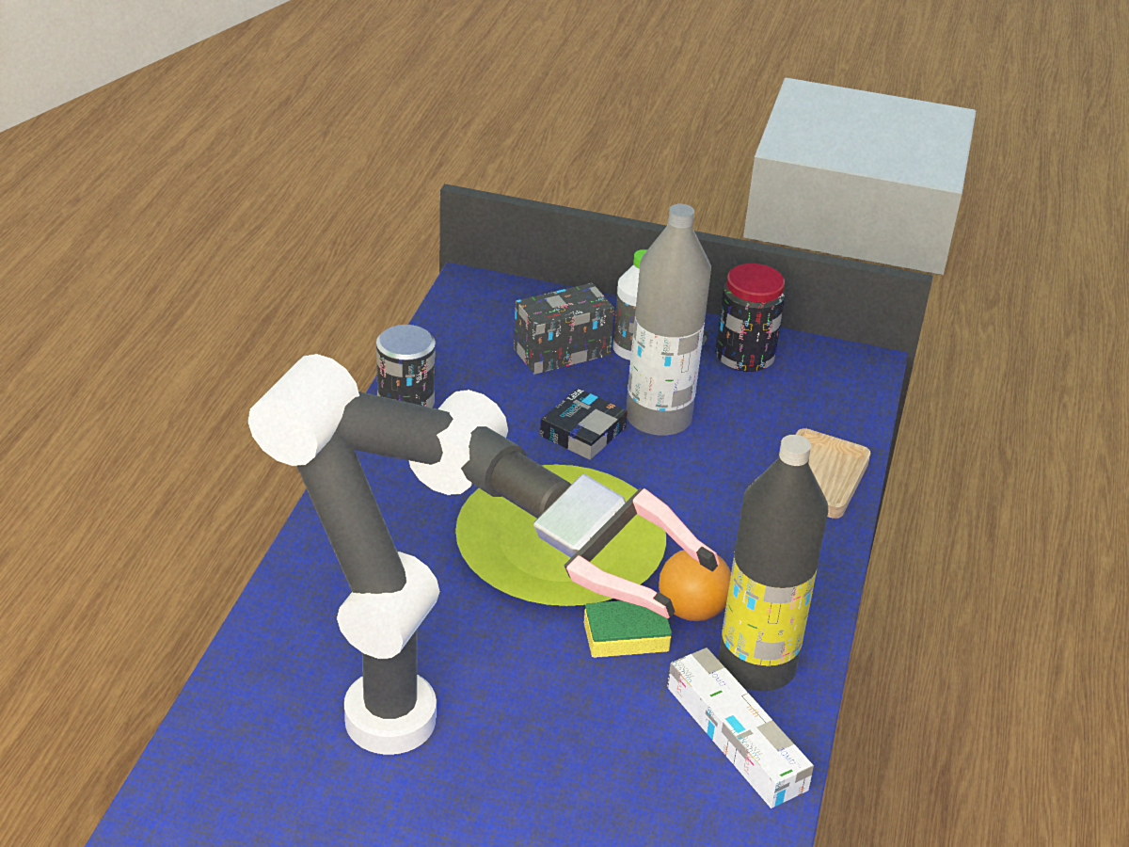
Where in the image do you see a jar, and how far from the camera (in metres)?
[750, 317], 2.244 metres

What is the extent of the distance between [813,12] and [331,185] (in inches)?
63.70

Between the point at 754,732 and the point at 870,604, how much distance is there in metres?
1.139

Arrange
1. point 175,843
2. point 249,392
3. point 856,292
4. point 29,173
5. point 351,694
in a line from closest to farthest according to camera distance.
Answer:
point 175,843 < point 351,694 < point 856,292 < point 249,392 < point 29,173

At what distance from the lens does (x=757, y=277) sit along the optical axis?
88.83 inches

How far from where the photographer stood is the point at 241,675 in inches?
71.59

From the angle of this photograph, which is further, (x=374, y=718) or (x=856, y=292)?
(x=856, y=292)

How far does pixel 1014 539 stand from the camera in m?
2.984

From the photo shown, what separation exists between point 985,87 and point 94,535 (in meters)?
2.646

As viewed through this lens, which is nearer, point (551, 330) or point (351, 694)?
point (351, 694)

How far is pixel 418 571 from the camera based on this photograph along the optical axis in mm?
1668

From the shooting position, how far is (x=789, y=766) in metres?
1.707

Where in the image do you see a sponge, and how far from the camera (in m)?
(625, 629), 1.862 m

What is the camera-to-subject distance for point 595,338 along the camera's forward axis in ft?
7.502

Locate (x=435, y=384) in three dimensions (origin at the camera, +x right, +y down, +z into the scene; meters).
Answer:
(-0.172, -0.052, 2.246)

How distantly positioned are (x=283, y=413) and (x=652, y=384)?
2.358 ft

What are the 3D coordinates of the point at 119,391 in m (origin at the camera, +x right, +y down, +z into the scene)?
(-0.838, -0.061, 3.182)

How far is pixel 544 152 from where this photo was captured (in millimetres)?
3987

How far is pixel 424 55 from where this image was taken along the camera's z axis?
435.8 cm
